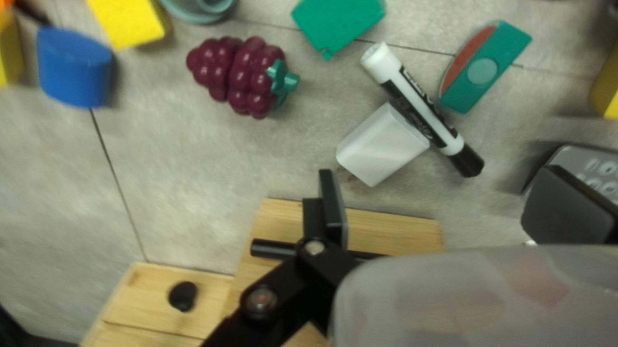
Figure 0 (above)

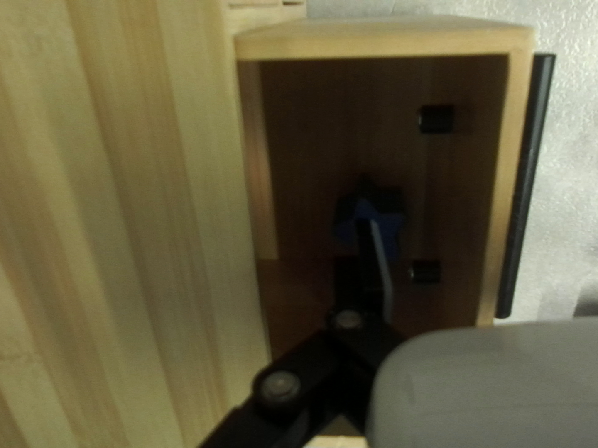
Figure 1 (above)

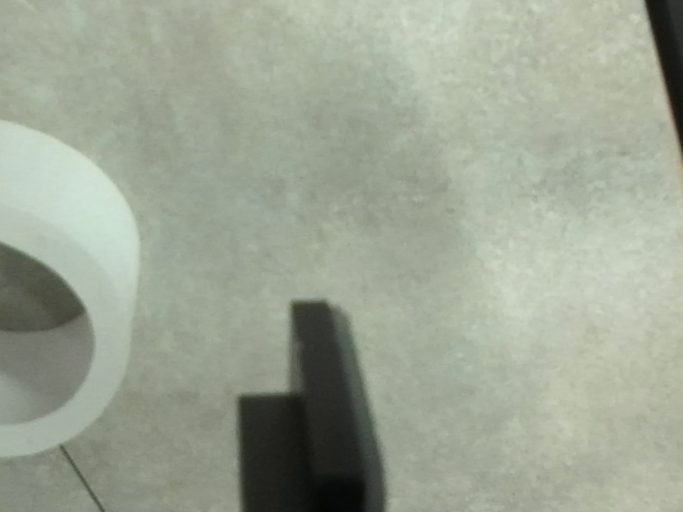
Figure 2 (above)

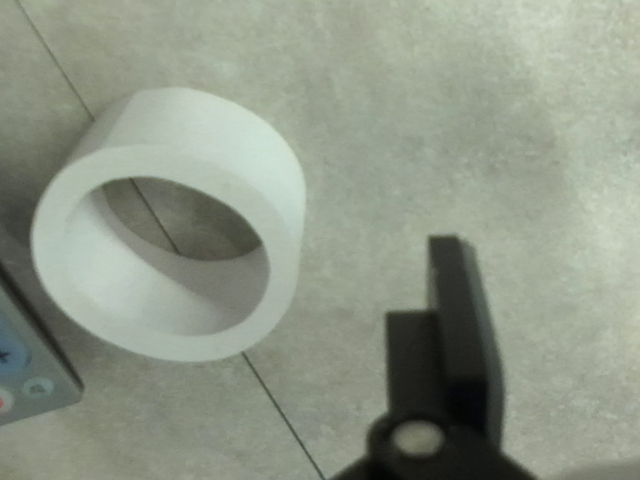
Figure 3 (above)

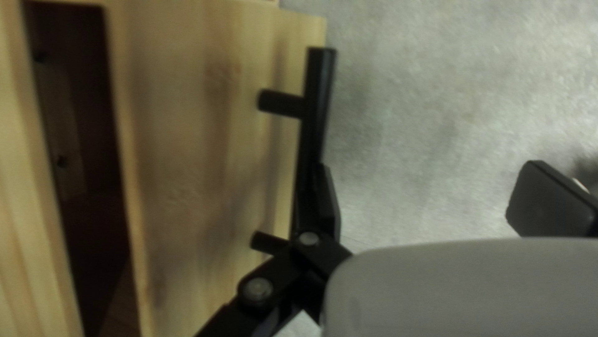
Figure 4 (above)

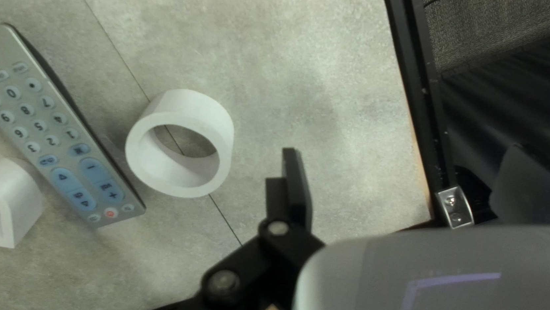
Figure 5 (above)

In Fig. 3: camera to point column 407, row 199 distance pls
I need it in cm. 26.2
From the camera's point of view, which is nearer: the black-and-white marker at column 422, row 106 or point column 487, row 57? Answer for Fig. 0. point column 487, row 57
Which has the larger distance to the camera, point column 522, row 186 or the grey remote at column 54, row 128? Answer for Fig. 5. grey remote at column 54, row 128
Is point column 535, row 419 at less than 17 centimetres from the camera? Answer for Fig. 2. nope
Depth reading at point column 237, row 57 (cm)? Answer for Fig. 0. 19.9
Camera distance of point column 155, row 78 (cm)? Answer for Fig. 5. 23.8
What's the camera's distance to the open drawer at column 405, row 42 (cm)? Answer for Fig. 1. 10.9
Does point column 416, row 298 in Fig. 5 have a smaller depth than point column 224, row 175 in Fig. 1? yep
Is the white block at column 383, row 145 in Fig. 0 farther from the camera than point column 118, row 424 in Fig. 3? nope
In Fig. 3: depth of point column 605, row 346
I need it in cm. 28.4
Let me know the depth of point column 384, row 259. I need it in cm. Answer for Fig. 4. 8.3
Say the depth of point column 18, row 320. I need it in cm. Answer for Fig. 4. 14.5
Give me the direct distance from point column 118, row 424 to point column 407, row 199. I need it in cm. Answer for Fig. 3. 12.7
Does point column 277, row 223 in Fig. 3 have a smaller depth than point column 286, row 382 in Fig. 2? yep
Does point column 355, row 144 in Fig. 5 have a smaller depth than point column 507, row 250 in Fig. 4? nope
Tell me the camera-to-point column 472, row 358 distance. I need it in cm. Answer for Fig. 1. 7.7
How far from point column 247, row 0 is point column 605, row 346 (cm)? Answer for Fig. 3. 15.4
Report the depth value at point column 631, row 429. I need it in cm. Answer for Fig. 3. 30.1
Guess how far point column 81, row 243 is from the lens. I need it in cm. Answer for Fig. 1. 14.1
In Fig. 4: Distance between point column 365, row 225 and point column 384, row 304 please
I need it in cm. 17.7
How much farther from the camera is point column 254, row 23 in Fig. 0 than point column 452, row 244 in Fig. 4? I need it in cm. 13.4
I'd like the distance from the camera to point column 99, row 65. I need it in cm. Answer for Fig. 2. 23.9
